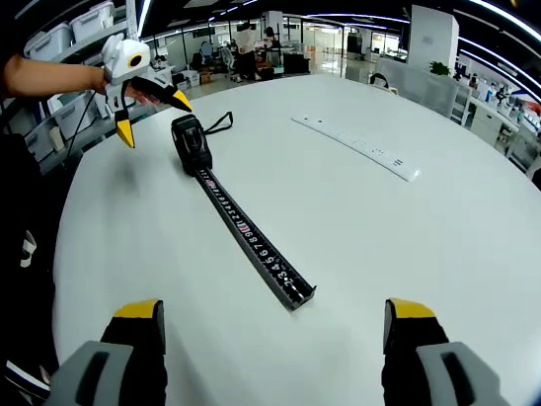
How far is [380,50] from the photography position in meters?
3.951

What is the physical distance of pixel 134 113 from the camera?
3.142ft

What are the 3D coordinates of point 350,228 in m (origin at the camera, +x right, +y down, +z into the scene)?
(0.092, 0.029, 0.224)

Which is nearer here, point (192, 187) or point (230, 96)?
point (192, 187)

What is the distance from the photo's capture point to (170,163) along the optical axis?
13.91 inches

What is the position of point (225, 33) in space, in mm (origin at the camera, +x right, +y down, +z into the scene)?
(-1303, -4795, 4348)

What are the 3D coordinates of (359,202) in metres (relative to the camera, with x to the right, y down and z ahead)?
(0.115, -0.001, 0.253)

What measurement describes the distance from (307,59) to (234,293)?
5426 mm

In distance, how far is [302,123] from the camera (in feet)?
1.410

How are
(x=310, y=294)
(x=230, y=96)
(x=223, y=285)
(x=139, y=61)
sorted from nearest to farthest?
(x=310, y=294), (x=223, y=285), (x=139, y=61), (x=230, y=96)

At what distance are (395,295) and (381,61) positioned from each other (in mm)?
1074

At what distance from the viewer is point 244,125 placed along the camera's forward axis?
0.441 meters

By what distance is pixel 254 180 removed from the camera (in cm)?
29.6

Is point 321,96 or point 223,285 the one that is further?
point 321,96

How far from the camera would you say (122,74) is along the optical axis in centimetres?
22.6

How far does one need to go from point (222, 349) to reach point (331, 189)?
0.752 ft

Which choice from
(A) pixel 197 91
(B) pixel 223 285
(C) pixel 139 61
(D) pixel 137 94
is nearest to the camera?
(B) pixel 223 285

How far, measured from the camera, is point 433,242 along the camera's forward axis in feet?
0.642

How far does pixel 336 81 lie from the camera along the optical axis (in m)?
0.804

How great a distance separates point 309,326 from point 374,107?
24.44 inches

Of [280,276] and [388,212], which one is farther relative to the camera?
[388,212]

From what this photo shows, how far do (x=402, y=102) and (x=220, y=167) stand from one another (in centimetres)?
72.9

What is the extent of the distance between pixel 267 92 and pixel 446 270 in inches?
27.84
